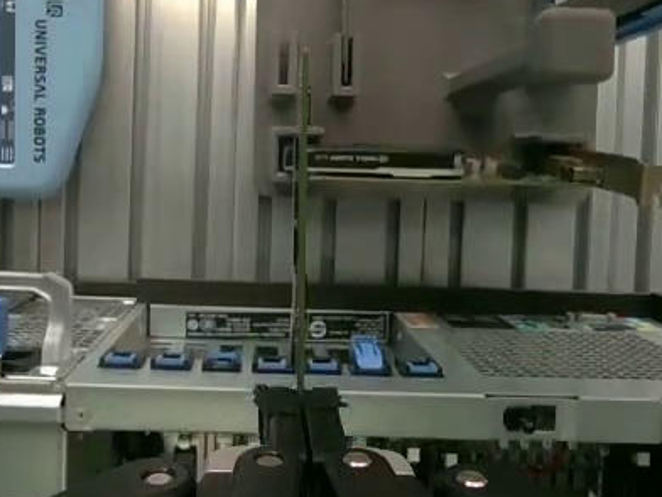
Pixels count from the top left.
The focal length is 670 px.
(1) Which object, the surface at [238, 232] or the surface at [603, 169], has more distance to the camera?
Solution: The surface at [238, 232].
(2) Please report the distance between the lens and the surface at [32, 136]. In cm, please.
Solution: 35.7 cm.
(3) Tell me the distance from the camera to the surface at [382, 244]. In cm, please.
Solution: 42.0 cm.
